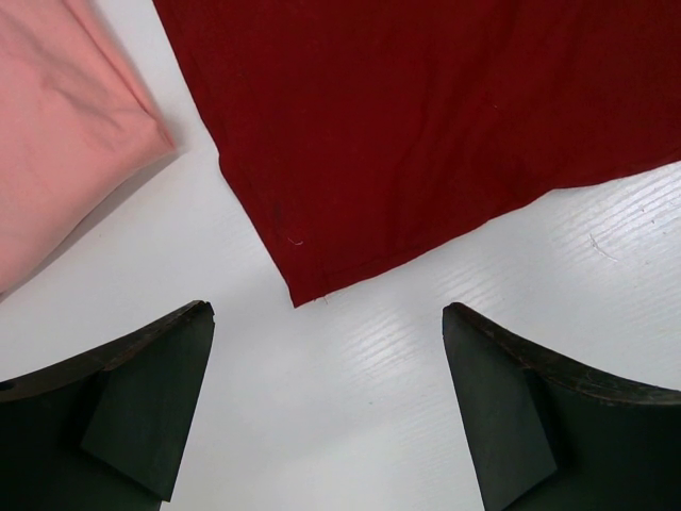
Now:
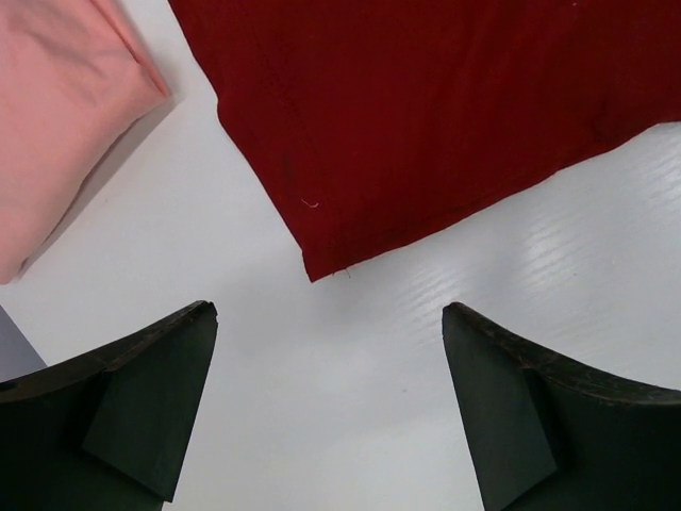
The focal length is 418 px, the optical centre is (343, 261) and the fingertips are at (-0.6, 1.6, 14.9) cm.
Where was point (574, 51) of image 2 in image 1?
[496, 137]
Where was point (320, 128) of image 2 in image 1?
[307, 181]
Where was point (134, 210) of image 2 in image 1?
[128, 244]
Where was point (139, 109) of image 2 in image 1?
[151, 157]
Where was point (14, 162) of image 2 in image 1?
[22, 197]
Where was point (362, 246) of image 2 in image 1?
[339, 277]
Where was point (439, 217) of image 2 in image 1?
[402, 253]
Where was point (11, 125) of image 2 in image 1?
[26, 164]
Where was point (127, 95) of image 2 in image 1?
[142, 145]
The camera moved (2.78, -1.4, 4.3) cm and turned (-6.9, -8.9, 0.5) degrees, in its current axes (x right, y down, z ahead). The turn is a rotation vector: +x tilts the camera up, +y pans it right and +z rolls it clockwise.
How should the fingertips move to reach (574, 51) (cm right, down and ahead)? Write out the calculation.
Match in image 1: (496, 137)
Lens distortion: small
Corrected for the turn = (496, 137) rotated by (6.9, 8.9, -0.5) degrees = (583, 66)
Parallax in y = 66 - 51 = 15 px
Pixels from centre = 66 - 261 = -195 px
Depth = (focal length * move down - pixels from centre * move ahead) / parallax = (418 * (-1.4) - (-195) * 4.3) / 15 = (-585.2 - (-838.5)) / 15 = 253.3 / 15 = 16.9 cm
Right of the camera ~ 9.5 cm
Down from the camera ~ -8.6 cm
Offset = (right, down, depth) - fingertips = (9.5, -8.6, 16.9) - (-0.6, 1.6, 14.9) = (10.1, -10.2, 2.0) cm
Would the fingertips close on that exact spot? no
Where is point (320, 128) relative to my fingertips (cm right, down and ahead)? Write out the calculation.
Match in image 1: (307, 181)
Lens distortion: small
Corrected for the turn = (307, 181) rotated by (6.9, 8.9, -0.5) degrees = (371, 127)
Parallax in x = 371 - 320 = 51 px
Pixels from centre = 371 - 343 = 28 px
Depth = (focal length * move right - pixels from centre * move ahead) / parallax = (418 * 2.78 - 28 * 4.3) / 51 = (1162.04 - 120.4) / 51 = 1041.64 / 51 = 20.4 cm
Right of the camera = (x - centre x) * depth / focal length = (320 - 343) * 20.4 / 418 = -1.1 cm
Down from the camera = (y - centre y) * depth / focal length = (128 - 261) * 20.4 / 418 = -6.5 cm
Offset = (right, down, depth) - fingertips = (-1.1, -6.5, 20.4) - (-0.6, 1.6, 14.9) = (-0.5, -8.1, 5.5) cm
Would the fingertips close on that exact spot? no
